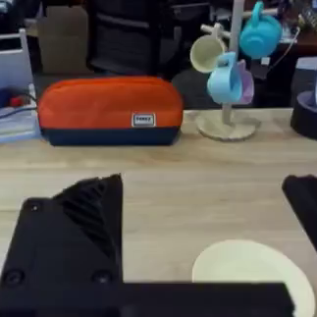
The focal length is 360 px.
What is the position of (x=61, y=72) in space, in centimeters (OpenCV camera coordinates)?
(-85.6, -75.2, 307.4)

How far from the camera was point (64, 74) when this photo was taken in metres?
3.06

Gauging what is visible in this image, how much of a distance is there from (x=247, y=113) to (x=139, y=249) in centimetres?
38.8

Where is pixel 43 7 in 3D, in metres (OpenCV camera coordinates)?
(-0.997, -1.312, 3.012)

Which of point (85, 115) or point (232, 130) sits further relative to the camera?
point (232, 130)

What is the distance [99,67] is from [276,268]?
1743mm

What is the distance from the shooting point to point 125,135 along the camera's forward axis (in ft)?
1.87

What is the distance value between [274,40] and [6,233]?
446 millimetres

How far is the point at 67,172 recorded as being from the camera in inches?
20.19

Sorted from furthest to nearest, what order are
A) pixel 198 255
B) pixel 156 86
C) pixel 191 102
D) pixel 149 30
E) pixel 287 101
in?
pixel 191 102
pixel 149 30
pixel 287 101
pixel 156 86
pixel 198 255

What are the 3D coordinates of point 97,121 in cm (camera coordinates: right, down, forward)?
(-9.6, -5.9, 55.4)

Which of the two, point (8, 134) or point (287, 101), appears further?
point (287, 101)

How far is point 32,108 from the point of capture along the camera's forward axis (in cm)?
57.6

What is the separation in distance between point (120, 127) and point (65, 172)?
113 millimetres

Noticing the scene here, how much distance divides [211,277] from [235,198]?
0.14 meters

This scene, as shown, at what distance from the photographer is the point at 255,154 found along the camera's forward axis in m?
0.57

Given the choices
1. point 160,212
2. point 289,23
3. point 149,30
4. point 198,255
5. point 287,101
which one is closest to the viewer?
point 198,255

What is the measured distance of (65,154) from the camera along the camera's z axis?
1.800 feet

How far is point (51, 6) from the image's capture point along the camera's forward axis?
299.9 cm

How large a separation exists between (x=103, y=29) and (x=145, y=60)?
1.026 ft

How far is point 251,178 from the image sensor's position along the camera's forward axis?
1.708 feet

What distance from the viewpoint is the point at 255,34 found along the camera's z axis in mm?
525
